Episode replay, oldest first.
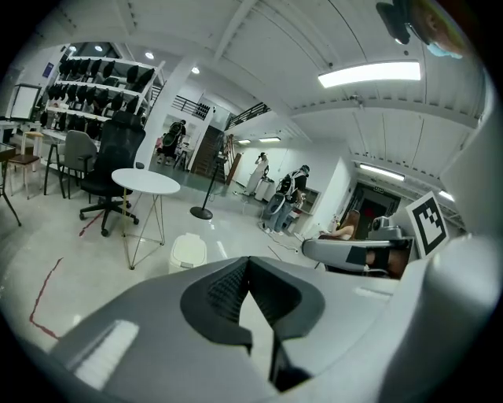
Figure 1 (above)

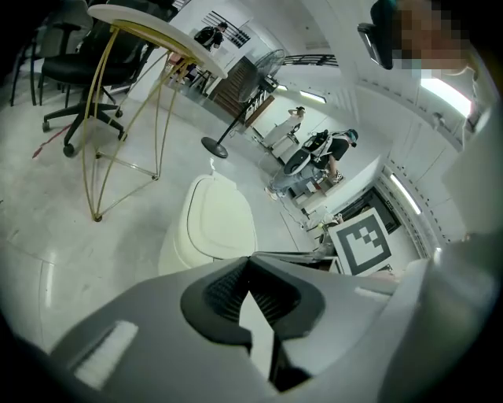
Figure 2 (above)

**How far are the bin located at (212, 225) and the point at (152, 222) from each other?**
roughly 0.46m

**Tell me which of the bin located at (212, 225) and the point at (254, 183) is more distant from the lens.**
the point at (254, 183)

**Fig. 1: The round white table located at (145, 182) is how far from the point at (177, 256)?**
roughly 0.50m

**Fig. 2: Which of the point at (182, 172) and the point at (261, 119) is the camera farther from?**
the point at (261, 119)

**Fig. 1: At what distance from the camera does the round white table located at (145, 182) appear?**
roughly 0.60m

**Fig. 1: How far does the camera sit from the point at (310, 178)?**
roughly 3.01m

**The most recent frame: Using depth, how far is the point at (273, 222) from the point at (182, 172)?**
roughly 1.10m

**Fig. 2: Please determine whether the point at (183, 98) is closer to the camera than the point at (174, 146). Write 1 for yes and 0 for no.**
0

